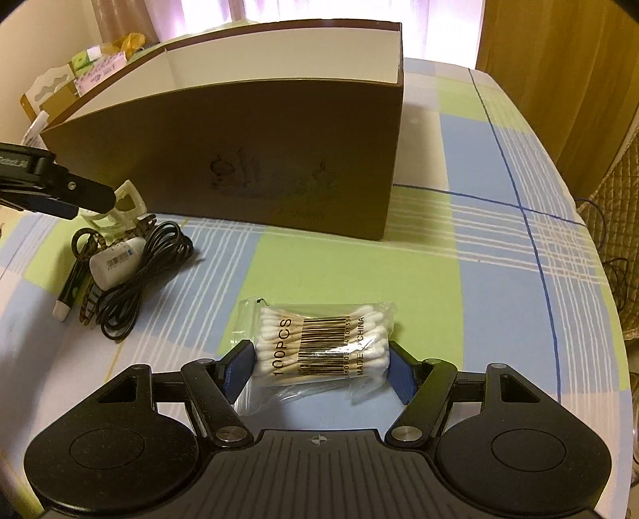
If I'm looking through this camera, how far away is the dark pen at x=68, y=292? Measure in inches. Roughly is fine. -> The dark pen at x=68, y=292 sits 8 inches from the camera.
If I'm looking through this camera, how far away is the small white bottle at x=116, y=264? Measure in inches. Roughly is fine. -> The small white bottle at x=116, y=264 sits 7 inches from the camera.
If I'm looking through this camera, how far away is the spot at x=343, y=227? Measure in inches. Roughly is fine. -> The spot at x=343, y=227 sits 8 inches from the camera.
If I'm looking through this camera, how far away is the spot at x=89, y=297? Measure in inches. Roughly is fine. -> The spot at x=89, y=297 sits 7 inches from the camera.
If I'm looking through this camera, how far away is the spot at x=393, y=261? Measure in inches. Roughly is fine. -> The spot at x=393, y=261 sits 8 inches from the camera.
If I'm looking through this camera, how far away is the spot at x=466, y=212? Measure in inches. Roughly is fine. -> The spot at x=466, y=212 sits 9 inches from the camera.
